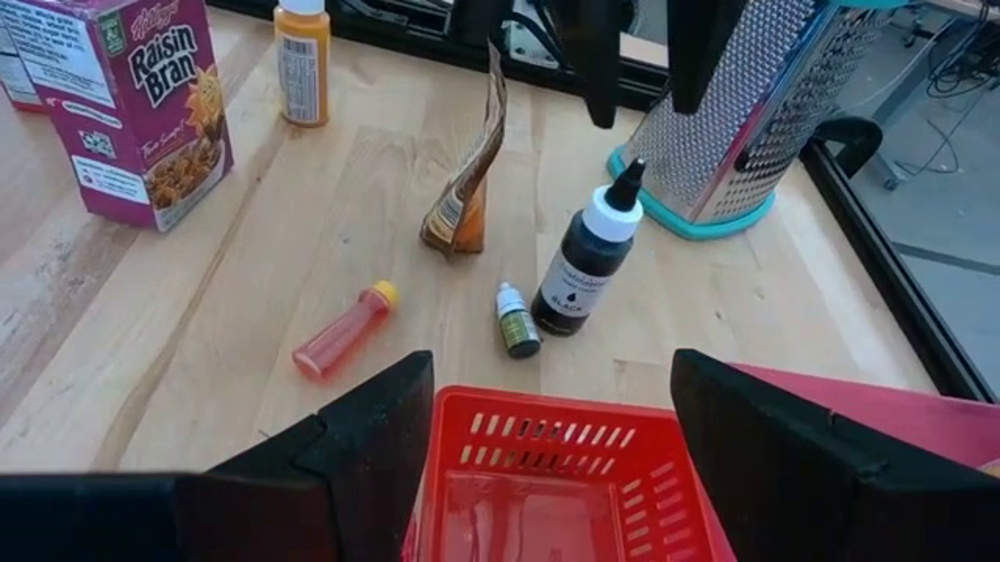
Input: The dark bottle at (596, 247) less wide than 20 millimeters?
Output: no
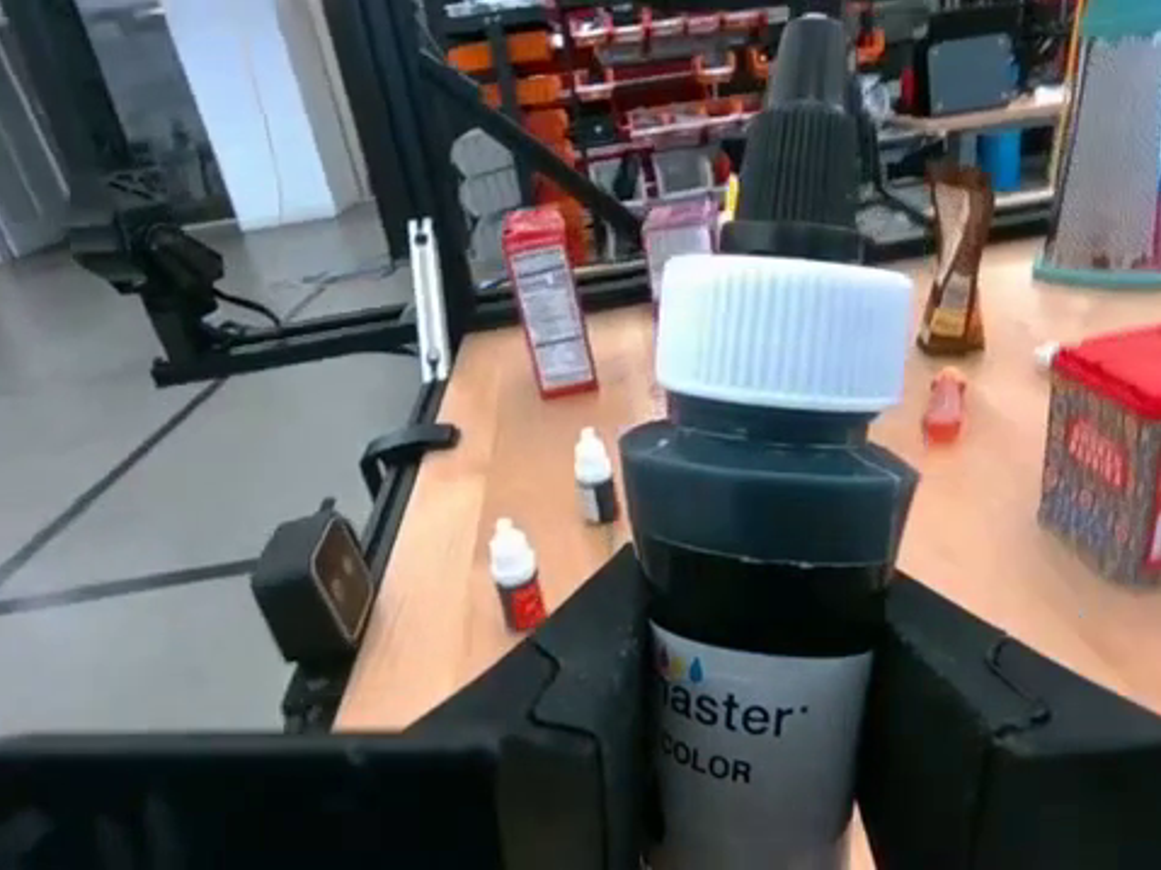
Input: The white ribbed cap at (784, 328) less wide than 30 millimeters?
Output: yes
